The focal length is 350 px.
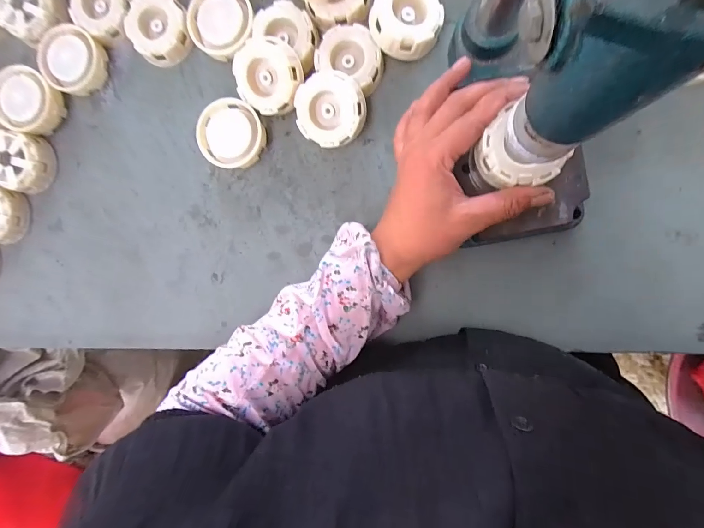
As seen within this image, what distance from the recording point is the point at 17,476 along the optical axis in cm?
58.9

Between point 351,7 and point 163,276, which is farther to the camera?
point 163,276

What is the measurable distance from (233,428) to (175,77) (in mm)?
341

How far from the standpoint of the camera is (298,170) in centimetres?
34.4

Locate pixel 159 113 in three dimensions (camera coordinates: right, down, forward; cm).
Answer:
(-20.0, -15.7, 36.0)

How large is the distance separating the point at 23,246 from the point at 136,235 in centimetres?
12.7

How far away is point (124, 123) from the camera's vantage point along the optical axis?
363mm

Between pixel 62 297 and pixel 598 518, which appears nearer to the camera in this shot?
pixel 598 518

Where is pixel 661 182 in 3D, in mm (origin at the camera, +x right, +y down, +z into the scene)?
(273, -72, 306)

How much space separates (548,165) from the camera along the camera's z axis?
240 mm

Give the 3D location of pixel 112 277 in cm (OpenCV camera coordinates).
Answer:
(-25.8, 1.5, 37.4)

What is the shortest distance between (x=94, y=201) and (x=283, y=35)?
26.1cm

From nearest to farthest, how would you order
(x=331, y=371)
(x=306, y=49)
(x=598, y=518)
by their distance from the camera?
(x=598, y=518)
(x=331, y=371)
(x=306, y=49)

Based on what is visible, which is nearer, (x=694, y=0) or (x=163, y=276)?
(x=694, y=0)

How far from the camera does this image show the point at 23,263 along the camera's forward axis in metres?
0.384

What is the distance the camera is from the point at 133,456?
0.214m

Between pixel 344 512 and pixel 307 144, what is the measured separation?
296 mm

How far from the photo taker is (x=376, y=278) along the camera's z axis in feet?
0.858

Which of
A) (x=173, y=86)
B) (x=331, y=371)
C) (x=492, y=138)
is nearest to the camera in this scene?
(x=492, y=138)

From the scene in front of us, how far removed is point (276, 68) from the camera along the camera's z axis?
1.015 feet

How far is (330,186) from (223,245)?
0.415 ft

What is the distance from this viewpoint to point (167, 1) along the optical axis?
0.336 metres

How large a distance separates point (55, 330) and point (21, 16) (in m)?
0.325
